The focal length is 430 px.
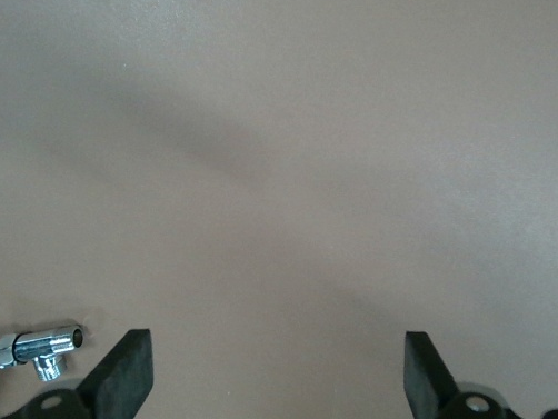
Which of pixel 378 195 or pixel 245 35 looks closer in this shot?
pixel 245 35

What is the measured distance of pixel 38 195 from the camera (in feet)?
1.062

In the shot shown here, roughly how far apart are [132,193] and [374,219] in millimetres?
177

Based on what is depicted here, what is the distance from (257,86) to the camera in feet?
0.969

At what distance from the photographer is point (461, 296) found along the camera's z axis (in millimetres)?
326

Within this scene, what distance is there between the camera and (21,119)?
310mm

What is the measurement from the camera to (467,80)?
28.6 centimetres

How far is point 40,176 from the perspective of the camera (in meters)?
0.320

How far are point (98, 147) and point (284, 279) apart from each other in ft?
0.542

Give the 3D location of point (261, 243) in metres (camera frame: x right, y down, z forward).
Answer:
(-0.012, 0.025, 0.324)

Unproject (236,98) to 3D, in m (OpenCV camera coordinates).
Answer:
(-0.029, -0.077, 0.298)

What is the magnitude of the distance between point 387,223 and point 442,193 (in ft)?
0.150

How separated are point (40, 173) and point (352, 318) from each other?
255 millimetres

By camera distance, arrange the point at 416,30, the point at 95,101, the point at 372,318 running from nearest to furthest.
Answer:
the point at 416,30 → the point at 95,101 → the point at 372,318

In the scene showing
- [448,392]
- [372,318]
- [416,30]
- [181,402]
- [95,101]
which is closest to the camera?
[448,392]

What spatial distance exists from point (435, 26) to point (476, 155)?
0.308ft

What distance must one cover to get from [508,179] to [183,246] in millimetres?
243

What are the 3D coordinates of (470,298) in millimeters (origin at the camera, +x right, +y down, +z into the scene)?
(148, 69, 326)

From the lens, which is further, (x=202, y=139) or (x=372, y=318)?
(x=372, y=318)

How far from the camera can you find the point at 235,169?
0.311m

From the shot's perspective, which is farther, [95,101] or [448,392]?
[95,101]

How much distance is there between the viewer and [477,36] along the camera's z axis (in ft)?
0.913

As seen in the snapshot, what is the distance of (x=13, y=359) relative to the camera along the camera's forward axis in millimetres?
338
